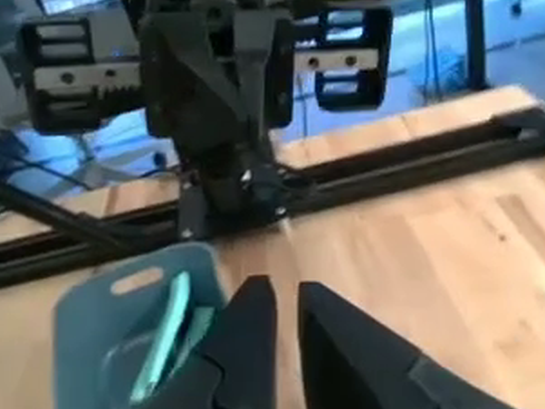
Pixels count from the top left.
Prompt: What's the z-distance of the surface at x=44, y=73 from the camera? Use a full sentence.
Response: Relative to the camera, the surface at x=44, y=73 sits at a depth of 0.271 metres.

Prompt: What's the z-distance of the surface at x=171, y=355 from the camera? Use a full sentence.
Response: Relative to the camera, the surface at x=171, y=355 sits at a depth of 0.485 metres.

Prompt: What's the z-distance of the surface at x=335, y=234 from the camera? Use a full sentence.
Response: Relative to the camera, the surface at x=335, y=234 sits at a depth of 0.622 metres.

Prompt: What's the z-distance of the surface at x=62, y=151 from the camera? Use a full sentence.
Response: Relative to the camera, the surface at x=62, y=151 sits at a depth of 2.636 metres.

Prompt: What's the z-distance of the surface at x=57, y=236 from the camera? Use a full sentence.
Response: Relative to the camera, the surface at x=57, y=236 sits at a depth of 0.706 metres.

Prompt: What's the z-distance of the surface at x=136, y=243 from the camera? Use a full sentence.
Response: Relative to the camera, the surface at x=136, y=243 sits at a depth of 0.655 metres.

